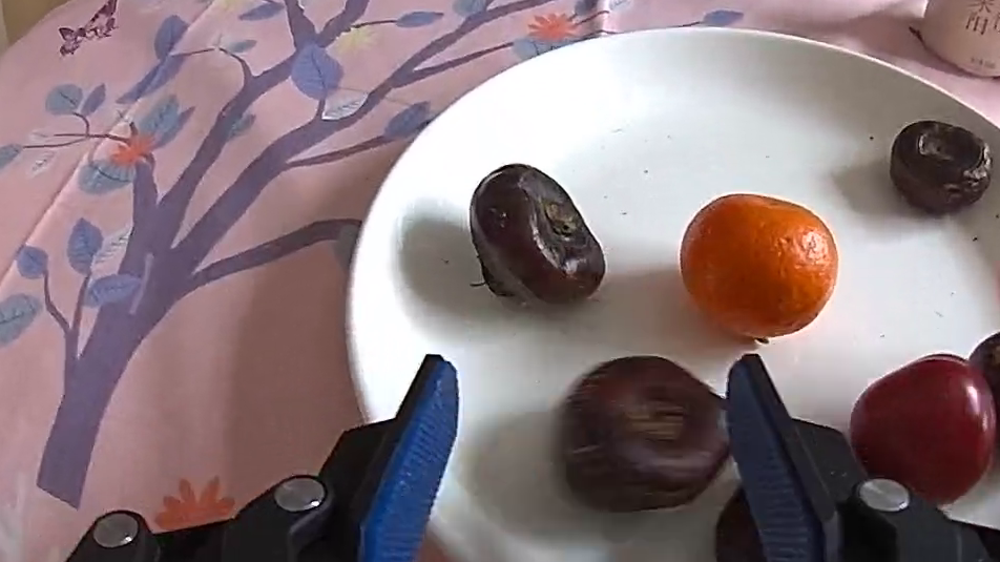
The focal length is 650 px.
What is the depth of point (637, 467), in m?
0.13
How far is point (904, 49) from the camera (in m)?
0.34
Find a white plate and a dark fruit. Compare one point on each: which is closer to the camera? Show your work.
White plate: at (648, 125), depth ≈ 25.3 cm
Dark fruit: at (537, 248), depth ≈ 17.5 cm
Comparison: 17.5 < 25.3
Answer: dark fruit
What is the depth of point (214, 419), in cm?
16.6
